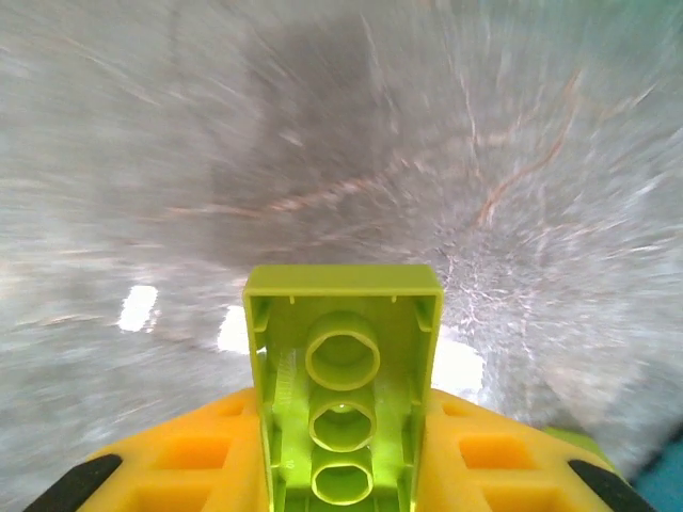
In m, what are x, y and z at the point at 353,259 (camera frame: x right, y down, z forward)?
(0.005, 0.001, 0.120)

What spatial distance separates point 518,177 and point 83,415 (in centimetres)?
15.2

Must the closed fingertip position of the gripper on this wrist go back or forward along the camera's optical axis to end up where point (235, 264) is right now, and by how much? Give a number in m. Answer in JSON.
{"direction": "forward", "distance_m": 0.024}

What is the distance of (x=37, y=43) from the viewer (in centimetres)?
9.4

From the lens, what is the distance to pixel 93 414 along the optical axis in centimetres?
13.5

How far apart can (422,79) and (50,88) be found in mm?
89

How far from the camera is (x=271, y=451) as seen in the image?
0.265ft

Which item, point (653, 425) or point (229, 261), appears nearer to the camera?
point (229, 261)

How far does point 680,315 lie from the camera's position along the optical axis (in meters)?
0.135

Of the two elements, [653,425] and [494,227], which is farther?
[653,425]

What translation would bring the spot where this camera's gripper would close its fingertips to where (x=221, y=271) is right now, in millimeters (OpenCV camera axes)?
(-34, -31, 25)

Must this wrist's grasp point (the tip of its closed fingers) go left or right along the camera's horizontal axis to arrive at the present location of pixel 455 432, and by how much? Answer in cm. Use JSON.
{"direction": "right", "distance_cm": 1.9}

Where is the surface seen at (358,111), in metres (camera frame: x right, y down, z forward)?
(0.005, -0.036, 0.105)

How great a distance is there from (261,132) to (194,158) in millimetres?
18

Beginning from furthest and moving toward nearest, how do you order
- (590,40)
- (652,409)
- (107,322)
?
(652,409), (107,322), (590,40)

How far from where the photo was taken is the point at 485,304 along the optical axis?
0.421 feet

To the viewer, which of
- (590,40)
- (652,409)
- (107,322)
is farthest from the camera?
(652,409)

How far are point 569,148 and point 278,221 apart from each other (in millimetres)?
81

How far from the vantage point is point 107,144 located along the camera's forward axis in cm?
10.4

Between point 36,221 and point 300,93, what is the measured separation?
0.253 feet

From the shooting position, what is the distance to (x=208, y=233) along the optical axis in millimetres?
114

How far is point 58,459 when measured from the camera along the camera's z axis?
141mm

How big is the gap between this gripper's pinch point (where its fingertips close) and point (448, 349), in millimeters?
53

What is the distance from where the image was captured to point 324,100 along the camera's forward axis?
10.3 centimetres

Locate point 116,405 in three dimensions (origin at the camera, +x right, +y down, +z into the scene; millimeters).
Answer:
(-71, 48, 134)

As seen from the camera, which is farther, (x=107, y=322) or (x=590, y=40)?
(x=107, y=322)

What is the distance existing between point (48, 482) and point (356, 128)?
15.7 cm
